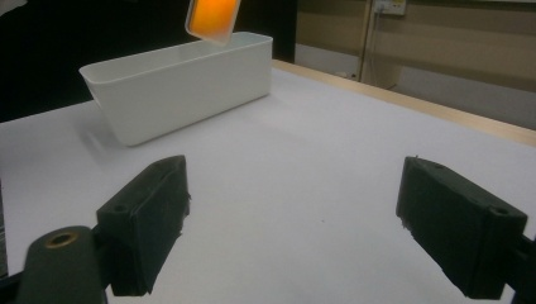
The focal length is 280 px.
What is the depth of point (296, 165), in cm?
32.5
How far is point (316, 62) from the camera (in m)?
2.016
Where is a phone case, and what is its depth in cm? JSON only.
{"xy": [214, 18], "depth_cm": 39.9}
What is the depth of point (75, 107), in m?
0.500
